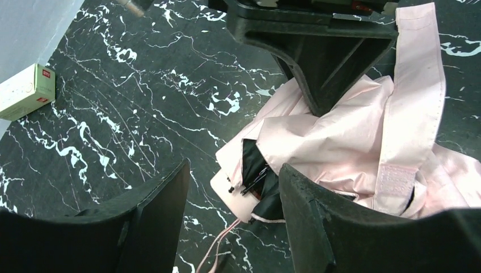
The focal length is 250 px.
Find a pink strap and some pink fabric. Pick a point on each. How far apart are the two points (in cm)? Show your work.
Pink strap: at (414, 103), depth ≈ 15.1 cm
Pink fabric: at (365, 151), depth ≈ 15.9 cm
Offset in the image plane ≈ 4.0 cm
Depth offset = 15.9 - 15.1 = 0.8 cm
Straight-line distance = sqrt(offset in the image plane^2 + depth offset^2) = sqrt(4.0^2 + 0.8^2) = 4.1 cm
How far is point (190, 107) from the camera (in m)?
0.303
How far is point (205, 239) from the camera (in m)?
0.258
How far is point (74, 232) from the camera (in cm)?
4.6
